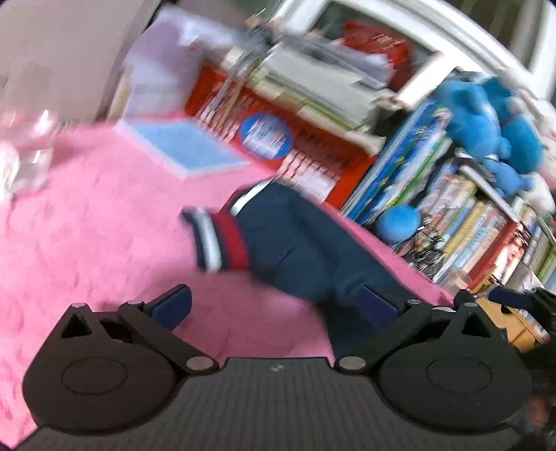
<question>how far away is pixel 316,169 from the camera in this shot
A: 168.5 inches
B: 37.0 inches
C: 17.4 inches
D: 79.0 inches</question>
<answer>C</answer>
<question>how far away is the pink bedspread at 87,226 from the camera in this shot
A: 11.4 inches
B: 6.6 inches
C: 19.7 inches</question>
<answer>B</answer>
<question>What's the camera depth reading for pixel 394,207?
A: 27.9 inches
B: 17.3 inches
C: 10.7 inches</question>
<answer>B</answer>
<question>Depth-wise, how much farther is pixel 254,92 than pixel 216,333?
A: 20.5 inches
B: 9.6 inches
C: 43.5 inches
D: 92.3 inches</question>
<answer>B</answer>
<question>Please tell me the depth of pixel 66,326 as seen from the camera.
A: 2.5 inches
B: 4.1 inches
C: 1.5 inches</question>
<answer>A</answer>
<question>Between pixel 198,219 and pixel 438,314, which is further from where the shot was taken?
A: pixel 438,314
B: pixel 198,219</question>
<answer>B</answer>
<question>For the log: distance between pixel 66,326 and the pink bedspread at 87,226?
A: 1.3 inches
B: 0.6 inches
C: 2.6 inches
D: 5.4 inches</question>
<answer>D</answer>
